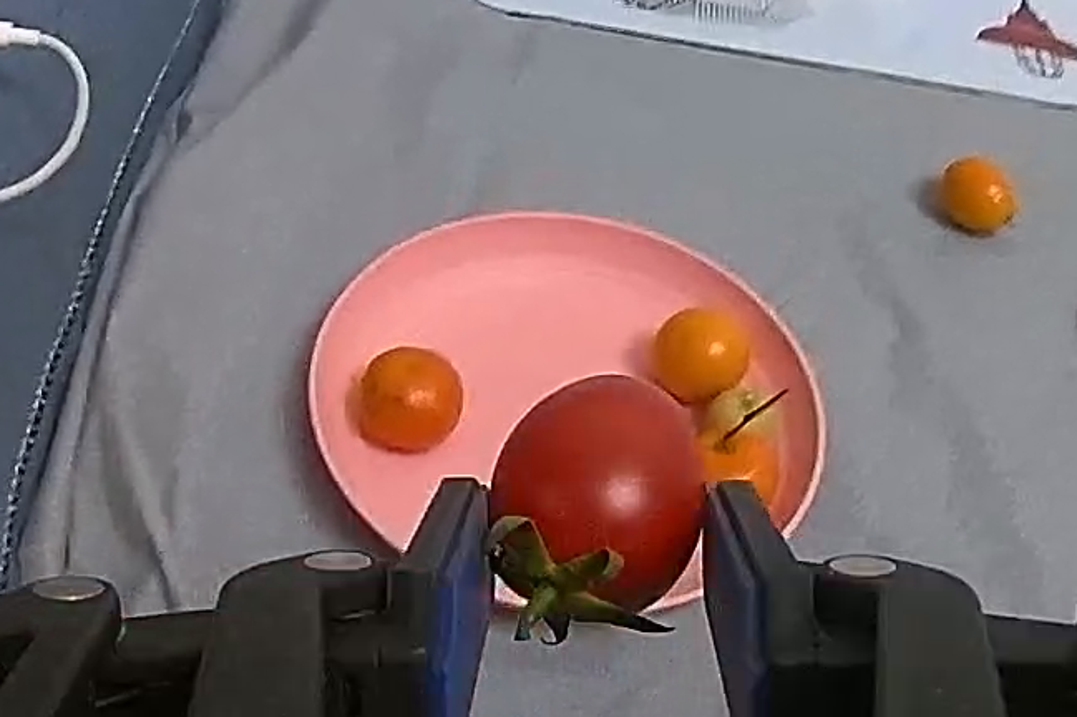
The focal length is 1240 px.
Which would be the incorrect pick if the instruction was 'take the one on the left in this view', the orange fruit at column 410, row 392 or the red tomato at column 604, row 467? the red tomato
Viewing this photo the right way up, on which side of the orange fruit at column 410, row 392 does the red tomato at column 604, row 467 appear: right or left? right
